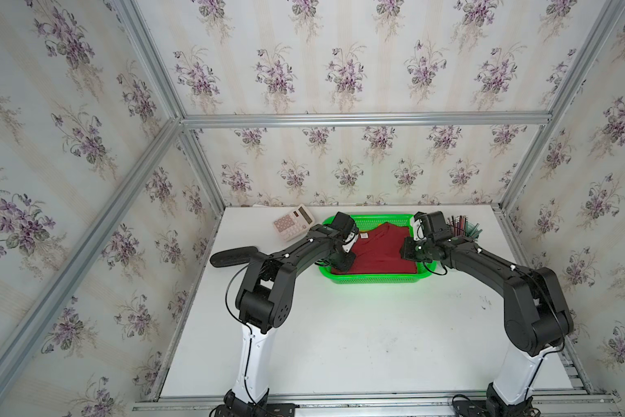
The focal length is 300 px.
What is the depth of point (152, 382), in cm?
84.4
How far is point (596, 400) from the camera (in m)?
0.786
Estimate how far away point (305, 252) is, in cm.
65.3
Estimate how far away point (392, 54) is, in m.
0.853
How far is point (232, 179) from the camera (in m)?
1.178
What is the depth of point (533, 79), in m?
0.899
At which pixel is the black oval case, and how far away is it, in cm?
(230, 256), 103.2 cm
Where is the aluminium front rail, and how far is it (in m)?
(576, 413), 0.772 m
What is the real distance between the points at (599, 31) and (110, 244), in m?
1.339
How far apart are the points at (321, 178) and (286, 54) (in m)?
0.439
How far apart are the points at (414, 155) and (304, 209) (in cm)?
46.5
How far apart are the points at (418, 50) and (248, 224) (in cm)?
83.5
